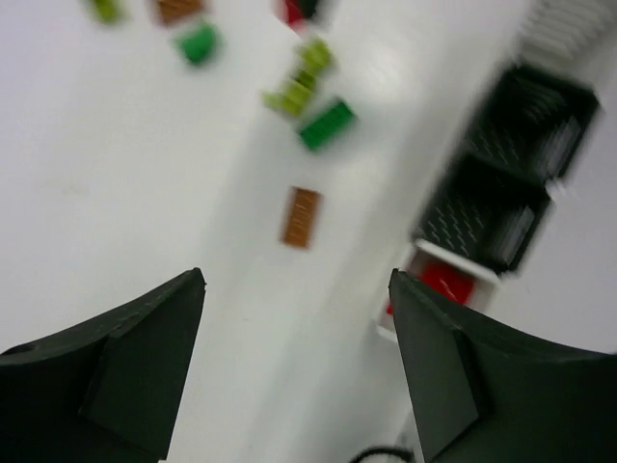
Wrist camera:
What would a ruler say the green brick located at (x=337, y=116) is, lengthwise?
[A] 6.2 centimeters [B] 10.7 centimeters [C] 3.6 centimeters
A
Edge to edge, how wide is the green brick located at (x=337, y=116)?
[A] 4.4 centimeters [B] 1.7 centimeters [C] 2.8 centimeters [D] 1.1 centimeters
C
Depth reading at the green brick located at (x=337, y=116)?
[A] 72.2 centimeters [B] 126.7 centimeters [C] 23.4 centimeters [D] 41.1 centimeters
D
